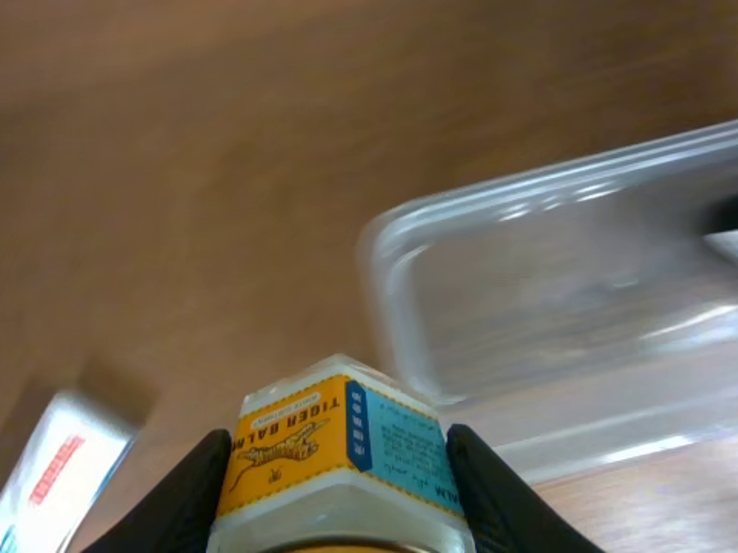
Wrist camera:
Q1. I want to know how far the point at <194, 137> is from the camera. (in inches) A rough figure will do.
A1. 12in.

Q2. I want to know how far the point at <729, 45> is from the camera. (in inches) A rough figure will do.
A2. 13in.

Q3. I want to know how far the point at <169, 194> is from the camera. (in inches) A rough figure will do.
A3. 12in.

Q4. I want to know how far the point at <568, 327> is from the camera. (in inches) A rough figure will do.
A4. 13in.

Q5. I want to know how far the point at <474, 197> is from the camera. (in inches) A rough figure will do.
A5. 13in.

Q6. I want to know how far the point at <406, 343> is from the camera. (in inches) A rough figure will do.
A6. 13in.

